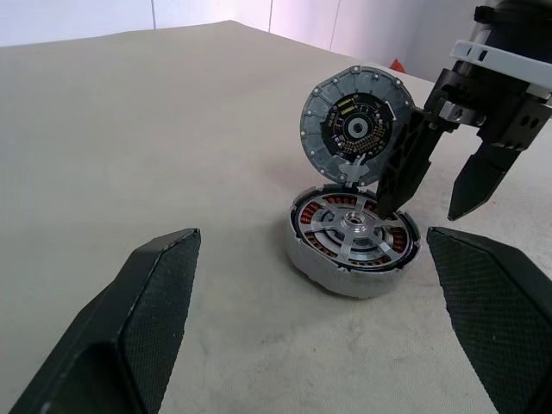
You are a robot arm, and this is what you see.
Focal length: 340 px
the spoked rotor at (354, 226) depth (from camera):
23.2cm
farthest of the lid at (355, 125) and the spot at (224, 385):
the lid at (355, 125)
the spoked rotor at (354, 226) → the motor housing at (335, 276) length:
4.1cm
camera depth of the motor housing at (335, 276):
20.8cm
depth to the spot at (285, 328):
19.9cm
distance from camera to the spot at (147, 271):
6.9cm
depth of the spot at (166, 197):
27.4cm
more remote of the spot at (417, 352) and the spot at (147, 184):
the spot at (147, 184)
